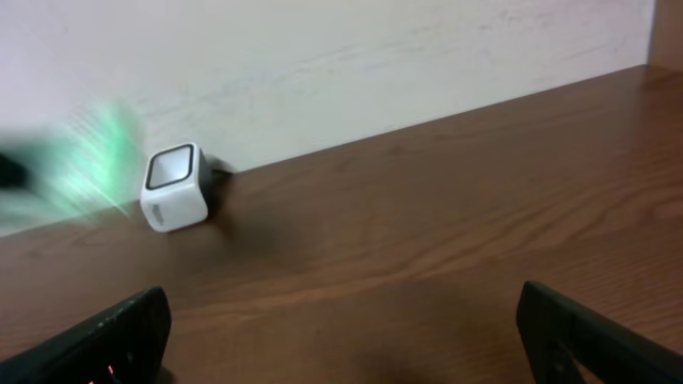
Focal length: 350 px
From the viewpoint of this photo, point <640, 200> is 12.6 inches away.
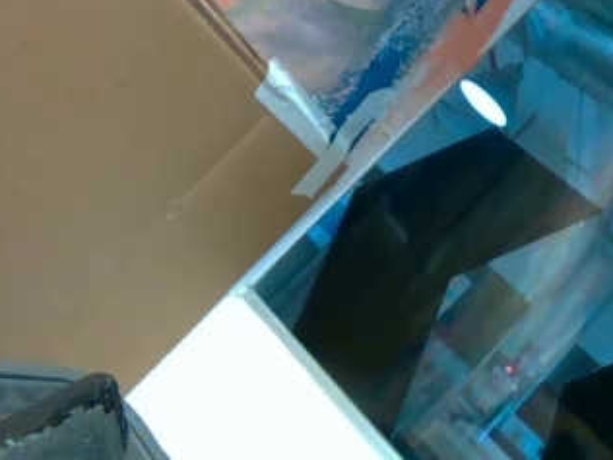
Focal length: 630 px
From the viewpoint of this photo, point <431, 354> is 34.1 inches away.
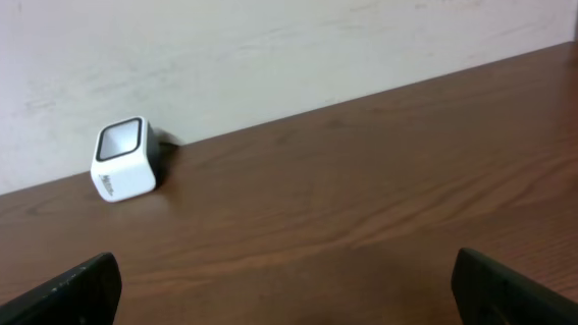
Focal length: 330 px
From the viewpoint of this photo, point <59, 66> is 20.7 inches away.
